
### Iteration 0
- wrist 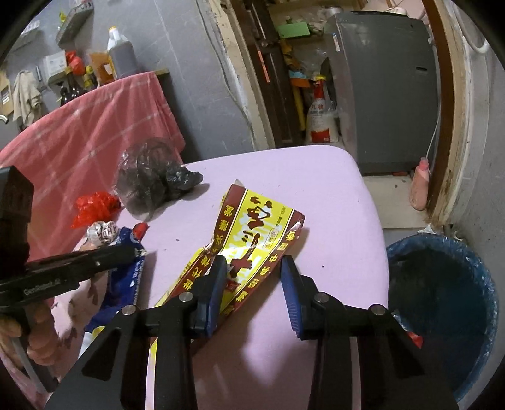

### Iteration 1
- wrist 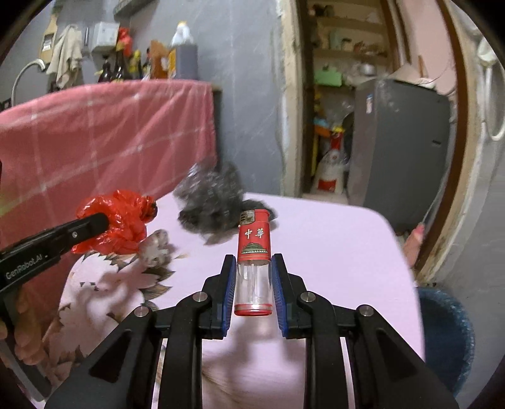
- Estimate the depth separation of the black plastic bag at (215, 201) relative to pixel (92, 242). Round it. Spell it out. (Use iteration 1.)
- thirteen centimetres
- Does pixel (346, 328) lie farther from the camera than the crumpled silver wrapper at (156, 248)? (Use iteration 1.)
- no
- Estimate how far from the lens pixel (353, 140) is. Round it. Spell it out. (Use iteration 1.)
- one hundred fifteen centimetres
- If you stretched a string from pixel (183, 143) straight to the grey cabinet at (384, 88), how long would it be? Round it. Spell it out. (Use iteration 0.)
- eighty-six centimetres
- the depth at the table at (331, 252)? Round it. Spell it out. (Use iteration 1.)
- twenty-two centimetres
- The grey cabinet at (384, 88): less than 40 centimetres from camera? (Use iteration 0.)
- no
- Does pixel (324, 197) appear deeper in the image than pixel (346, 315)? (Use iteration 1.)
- yes
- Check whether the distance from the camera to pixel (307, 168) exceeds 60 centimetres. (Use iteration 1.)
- yes
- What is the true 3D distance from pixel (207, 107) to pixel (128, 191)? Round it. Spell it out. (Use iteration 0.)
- forty-three centimetres
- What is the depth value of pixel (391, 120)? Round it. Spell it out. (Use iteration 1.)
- sixty-six centimetres
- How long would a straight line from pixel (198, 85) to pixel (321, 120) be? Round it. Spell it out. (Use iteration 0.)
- one hundred two centimetres
